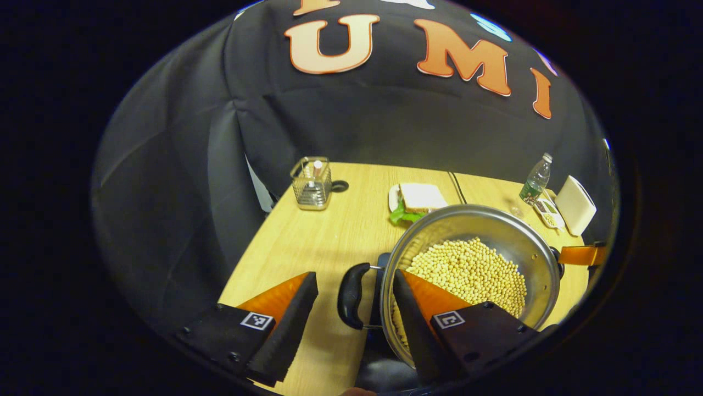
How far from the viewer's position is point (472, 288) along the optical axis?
0.165 m

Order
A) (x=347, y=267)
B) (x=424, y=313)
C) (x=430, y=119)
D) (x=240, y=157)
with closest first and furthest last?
1. (x=424, y=313)
2. (x=347, y=267)
3. (x=430, y=119)
4. (x=240, y=157)

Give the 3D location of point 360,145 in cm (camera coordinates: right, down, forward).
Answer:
(2.9, -20.6, 55.6)

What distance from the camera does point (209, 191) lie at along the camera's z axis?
1.566 feet

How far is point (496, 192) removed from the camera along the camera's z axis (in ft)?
1.438

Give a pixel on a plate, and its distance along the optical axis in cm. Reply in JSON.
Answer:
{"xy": [393, 199], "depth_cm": 39.2}

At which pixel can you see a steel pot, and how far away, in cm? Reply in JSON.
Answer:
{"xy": [494, 223], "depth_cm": 20.1}

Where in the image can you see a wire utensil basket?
(312, 184)

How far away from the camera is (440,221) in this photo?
0.209m

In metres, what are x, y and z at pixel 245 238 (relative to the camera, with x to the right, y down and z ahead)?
(-0.470, 0.195, 0.652)

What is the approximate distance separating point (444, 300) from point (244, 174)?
75.1cm

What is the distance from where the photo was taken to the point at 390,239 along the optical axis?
322mm

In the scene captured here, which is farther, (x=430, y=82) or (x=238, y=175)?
(x=238, y=175)

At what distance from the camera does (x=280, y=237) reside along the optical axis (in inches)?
12.74

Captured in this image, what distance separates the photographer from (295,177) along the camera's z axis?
32.9 centimetres

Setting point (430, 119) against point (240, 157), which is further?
point (240, 157)

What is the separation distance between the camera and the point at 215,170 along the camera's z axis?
488 mm

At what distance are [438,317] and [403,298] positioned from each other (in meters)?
0.042

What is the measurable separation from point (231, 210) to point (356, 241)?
0.555 meters

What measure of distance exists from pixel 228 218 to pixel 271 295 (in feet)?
2.104
